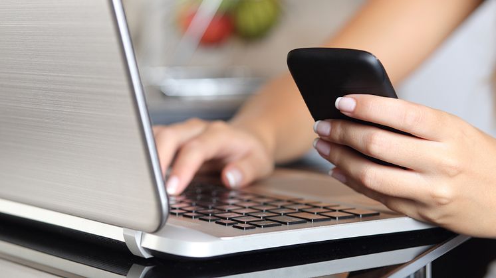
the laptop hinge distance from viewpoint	53.0 cm
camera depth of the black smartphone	56.4 cm
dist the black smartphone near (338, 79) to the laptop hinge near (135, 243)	14.8 cm
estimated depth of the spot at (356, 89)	56.4 cm
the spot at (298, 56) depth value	57.0 cm
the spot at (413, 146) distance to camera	57.0 cm
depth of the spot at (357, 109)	56.2 cm
